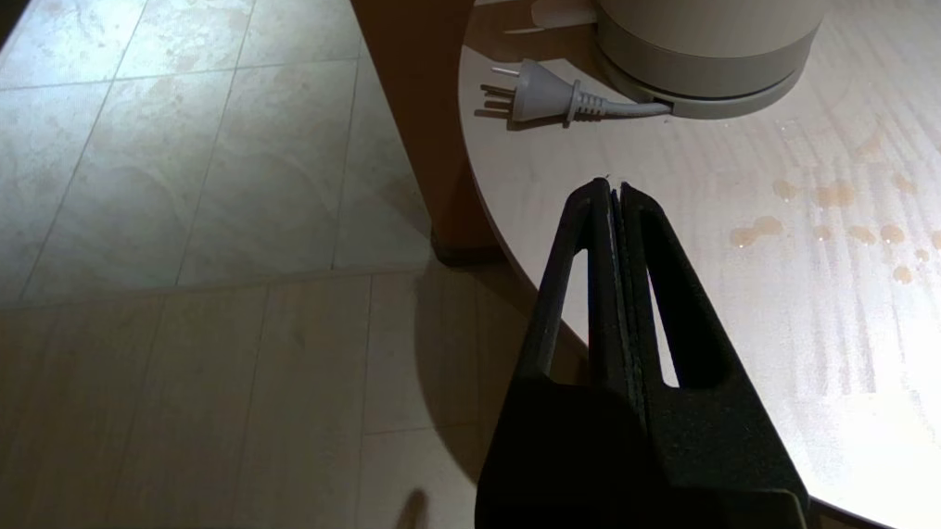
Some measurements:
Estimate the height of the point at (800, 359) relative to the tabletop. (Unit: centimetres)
0.0 centimeters
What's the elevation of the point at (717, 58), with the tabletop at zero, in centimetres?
4.7 centimeters
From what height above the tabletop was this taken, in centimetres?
28.4 centimeters
